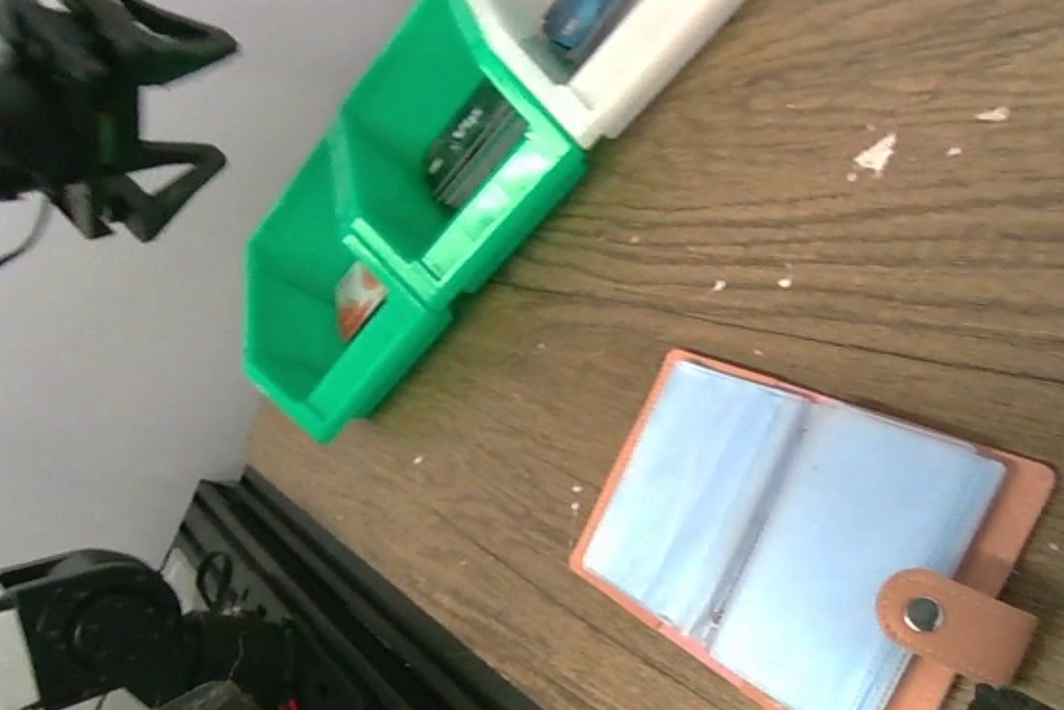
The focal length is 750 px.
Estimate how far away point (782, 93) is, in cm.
33.5
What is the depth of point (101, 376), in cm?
61.6
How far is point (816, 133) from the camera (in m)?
0.313
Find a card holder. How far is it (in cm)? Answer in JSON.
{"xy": [770, 524], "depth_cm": 25.9}
